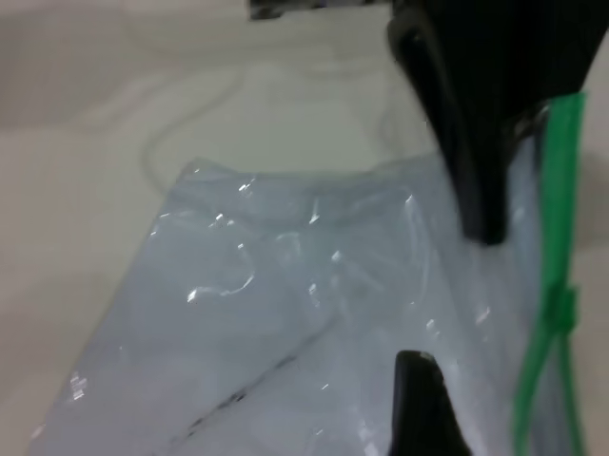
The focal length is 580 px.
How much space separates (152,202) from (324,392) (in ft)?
0.438

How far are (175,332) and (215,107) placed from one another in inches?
5.22

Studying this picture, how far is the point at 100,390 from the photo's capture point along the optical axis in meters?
0.256

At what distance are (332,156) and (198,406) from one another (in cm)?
14.0

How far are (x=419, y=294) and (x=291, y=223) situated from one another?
0.232 ft

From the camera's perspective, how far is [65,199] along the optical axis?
309 millimetres

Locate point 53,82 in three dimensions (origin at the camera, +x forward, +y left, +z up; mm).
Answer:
(352, 148, 91)

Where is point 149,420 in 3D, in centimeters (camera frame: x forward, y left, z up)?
(24.7, 6.3, -8.0)

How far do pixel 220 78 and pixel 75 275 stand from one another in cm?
13.8

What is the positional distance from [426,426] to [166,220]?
0.732ft

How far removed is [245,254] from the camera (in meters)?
0.281

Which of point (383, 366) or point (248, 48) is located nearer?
point (383, 366)

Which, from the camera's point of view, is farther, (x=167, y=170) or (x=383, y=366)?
(x=167, y=170)

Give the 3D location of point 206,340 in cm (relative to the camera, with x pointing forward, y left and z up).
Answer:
(26.1, 4.2, -4.9)

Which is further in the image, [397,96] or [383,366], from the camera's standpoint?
[397,96]

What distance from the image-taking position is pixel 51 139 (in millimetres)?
331

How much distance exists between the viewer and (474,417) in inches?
9.13

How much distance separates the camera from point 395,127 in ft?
1.005

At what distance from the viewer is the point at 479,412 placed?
23.3cm

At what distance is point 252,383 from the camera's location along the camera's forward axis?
24.9 centimetres

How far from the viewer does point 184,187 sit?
30.4 cm
